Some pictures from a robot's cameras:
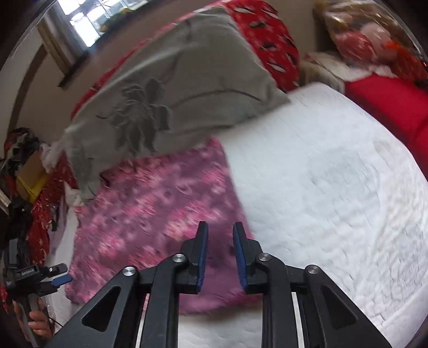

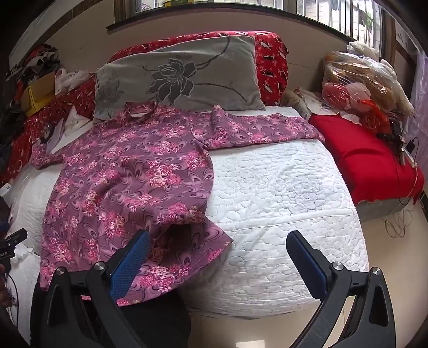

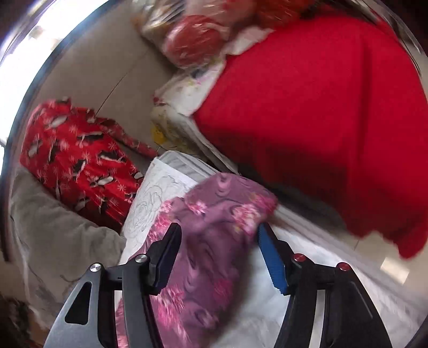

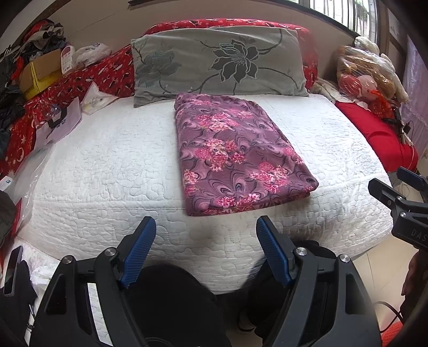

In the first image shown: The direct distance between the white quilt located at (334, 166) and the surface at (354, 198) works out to 52 mm.
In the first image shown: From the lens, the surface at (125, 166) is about 334 mm away.
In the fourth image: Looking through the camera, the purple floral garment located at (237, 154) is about 247 mm away.
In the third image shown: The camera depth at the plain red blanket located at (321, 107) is 122 mm.
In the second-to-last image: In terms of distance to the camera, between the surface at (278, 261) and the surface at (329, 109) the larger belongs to the surface at (329, 109).
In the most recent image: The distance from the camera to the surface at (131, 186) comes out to 256 mm.
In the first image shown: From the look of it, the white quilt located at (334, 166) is 172 mm from the camera.
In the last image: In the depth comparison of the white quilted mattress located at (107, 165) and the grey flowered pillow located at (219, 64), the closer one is the white quilted mattress.
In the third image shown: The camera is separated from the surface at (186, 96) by 314 mm.
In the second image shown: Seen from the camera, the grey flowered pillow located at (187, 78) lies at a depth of 439 mm.
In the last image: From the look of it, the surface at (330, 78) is 760 mm from the camera.
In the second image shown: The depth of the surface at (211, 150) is 358 mm.
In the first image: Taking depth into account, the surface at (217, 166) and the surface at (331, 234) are 176 mm apart.
